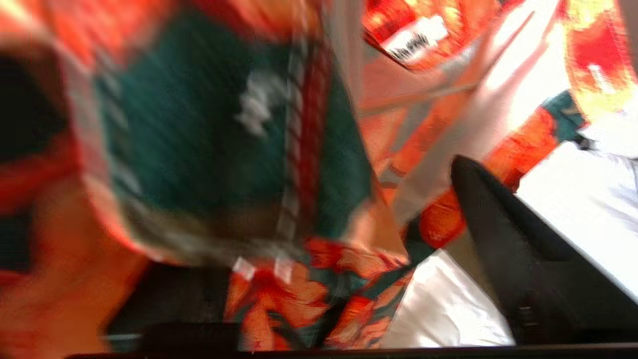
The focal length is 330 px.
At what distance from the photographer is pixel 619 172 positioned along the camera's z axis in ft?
3.350

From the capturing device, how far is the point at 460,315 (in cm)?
66.6

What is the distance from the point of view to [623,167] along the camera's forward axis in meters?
1.029

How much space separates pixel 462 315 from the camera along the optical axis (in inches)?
26.22

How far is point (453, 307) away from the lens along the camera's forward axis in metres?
0.678

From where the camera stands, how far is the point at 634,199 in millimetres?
956

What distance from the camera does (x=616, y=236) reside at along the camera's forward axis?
2.920 feet

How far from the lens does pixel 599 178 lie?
1.013 meters
